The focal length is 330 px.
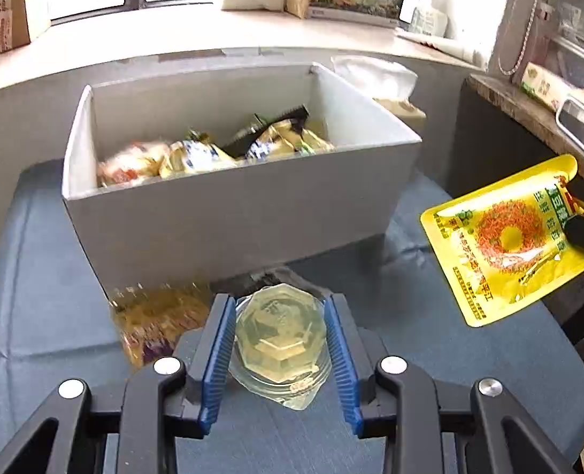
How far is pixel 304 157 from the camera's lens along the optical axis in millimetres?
222

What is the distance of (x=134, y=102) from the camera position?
318 mm

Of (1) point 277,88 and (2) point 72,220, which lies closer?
(2) point 72,220

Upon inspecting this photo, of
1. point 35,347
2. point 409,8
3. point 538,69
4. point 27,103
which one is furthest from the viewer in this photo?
point 409,8

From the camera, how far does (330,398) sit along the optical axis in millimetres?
224

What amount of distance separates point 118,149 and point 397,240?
1.118 feet

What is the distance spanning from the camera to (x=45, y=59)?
34.1cm

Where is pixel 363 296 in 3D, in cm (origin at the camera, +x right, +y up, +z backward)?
(6.5, -5.5, -29.2)

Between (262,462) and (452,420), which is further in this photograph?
(262,462)

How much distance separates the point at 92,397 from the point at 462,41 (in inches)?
35.11

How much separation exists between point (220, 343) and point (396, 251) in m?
0.28

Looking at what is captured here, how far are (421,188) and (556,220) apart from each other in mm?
274

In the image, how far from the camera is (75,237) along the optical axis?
0.950 feet

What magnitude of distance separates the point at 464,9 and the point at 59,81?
847mm

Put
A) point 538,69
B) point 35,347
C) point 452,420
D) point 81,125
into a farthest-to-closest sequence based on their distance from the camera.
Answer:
1. point 538,69
2. point 81,125
3. point 35,347
4. point 452,420

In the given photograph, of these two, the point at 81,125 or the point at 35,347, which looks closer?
the point at 35,347

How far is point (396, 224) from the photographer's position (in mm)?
367

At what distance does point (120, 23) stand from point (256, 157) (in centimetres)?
54.3

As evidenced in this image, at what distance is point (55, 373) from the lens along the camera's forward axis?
19.3 centimetres

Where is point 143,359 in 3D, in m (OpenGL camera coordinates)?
(-0.104, -0.088, -0.204)

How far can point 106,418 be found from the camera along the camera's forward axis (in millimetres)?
63

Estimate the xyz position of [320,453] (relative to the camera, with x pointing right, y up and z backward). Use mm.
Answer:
(21, -151, -193)

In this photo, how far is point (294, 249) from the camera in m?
0.30
